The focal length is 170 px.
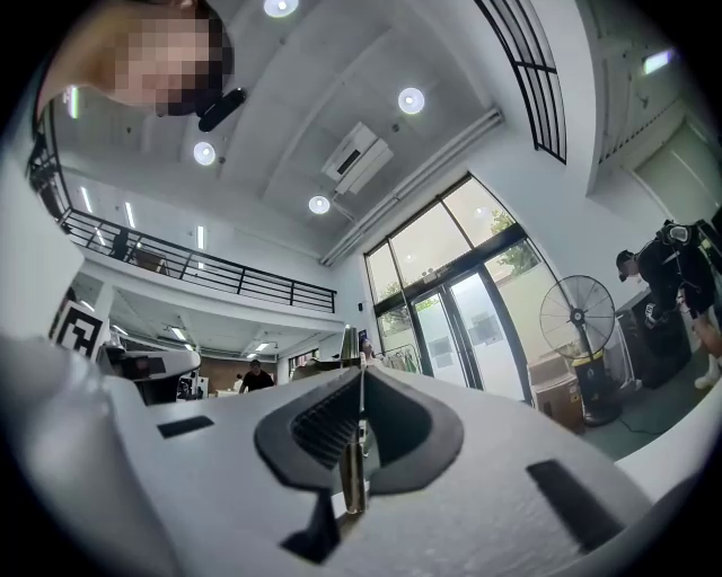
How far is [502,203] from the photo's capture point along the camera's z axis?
8.104 ft

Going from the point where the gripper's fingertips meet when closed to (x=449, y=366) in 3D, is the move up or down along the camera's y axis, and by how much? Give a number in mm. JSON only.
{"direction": "down", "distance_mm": 1507}

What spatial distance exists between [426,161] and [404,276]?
2803mm

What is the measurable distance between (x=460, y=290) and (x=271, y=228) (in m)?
5.549

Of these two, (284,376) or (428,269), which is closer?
(428,269)

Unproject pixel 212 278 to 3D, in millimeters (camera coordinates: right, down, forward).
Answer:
(-3485, -94, 3189)

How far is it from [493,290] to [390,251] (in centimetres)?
273.1

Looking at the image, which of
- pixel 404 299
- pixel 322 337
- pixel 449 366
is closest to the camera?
pixel 449 366

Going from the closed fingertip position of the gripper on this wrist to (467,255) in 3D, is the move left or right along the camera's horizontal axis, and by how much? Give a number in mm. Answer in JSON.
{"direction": "right", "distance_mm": 2044}

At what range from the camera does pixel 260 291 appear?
3.879m

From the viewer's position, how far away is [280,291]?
420.6 centimetres

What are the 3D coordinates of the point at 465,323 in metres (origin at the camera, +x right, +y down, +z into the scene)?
(1.869, 0.748, 2.761)

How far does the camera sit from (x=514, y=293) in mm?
2212

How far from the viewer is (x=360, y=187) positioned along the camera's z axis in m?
4.145

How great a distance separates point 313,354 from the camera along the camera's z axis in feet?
20.092

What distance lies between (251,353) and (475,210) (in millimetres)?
8935

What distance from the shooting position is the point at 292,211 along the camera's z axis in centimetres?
531.3

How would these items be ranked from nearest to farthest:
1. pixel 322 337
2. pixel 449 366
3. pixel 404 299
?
pixel 449 366
pixel 404 299
pixel 322 337

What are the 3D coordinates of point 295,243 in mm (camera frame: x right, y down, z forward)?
(-2237, -1297, 5327)

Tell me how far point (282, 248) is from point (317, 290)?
1.726m

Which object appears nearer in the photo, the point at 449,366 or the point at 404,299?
the point at 449,366

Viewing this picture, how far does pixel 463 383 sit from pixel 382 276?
3.182 meters

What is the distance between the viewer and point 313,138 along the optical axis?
355.7 centimetres

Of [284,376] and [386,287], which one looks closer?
[386,287]

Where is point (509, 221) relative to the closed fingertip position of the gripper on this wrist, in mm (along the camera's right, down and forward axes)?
(2740, -1201, 2360)

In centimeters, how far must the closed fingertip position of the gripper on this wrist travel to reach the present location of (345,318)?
486.1

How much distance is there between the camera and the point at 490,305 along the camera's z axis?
2498mm
